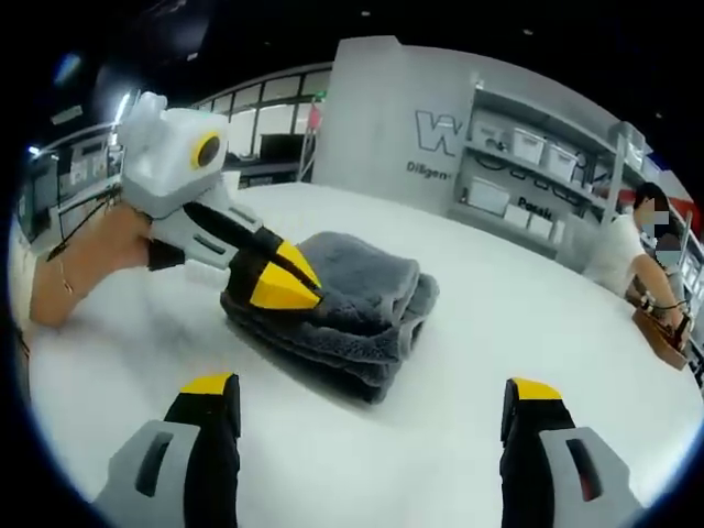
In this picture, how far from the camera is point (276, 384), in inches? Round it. 6 in
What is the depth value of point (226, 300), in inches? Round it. 8 in
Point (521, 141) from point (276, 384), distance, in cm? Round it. 207 cm
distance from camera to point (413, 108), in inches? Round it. 82 in
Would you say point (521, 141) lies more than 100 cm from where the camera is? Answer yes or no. yes
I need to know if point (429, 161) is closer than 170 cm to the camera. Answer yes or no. no
